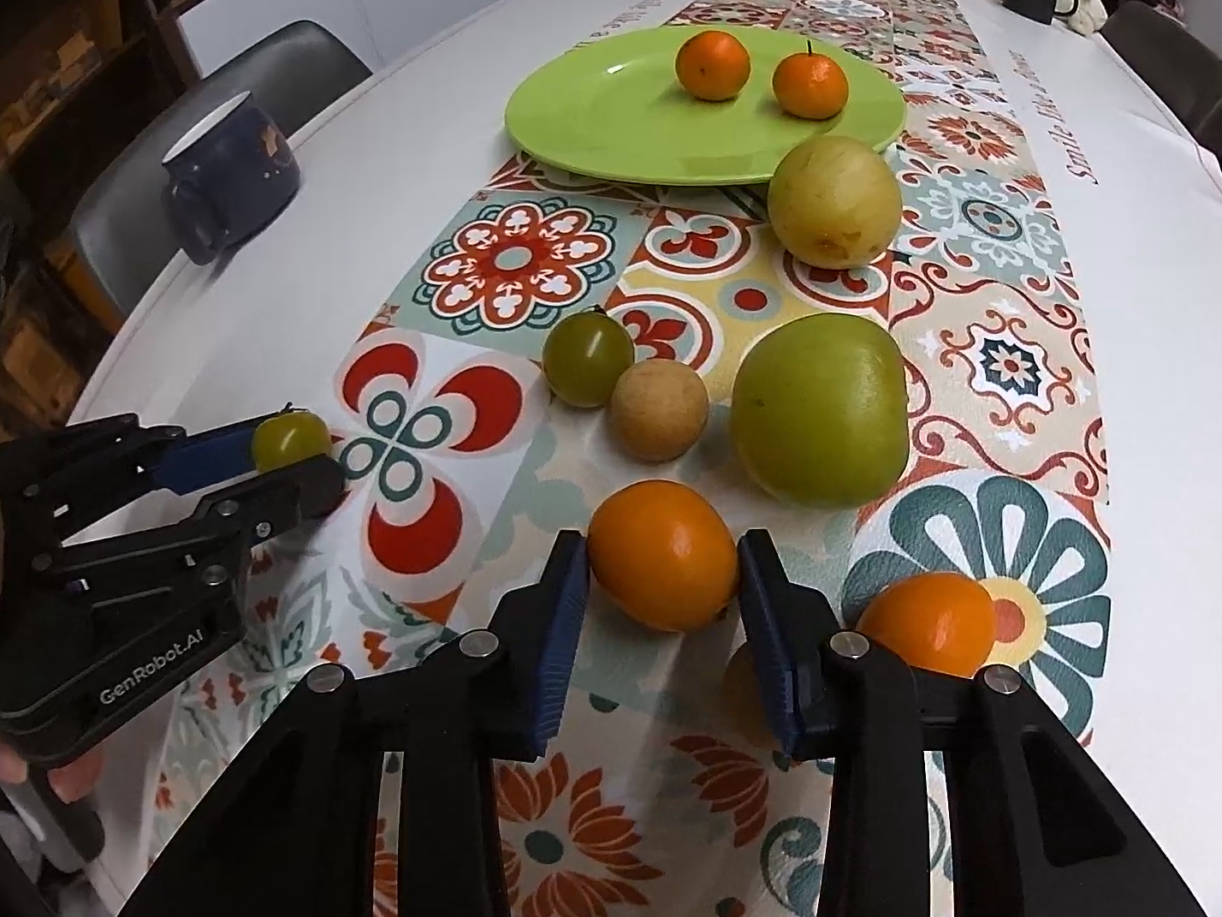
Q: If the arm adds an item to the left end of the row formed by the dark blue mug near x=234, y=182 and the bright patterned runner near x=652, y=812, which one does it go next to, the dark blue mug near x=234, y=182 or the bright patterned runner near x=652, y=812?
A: The dark blue mug.
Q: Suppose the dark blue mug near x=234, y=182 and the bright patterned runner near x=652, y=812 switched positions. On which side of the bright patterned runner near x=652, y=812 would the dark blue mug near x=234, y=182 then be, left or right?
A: Right.
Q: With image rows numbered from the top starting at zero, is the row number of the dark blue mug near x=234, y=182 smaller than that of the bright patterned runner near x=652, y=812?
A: Yes.
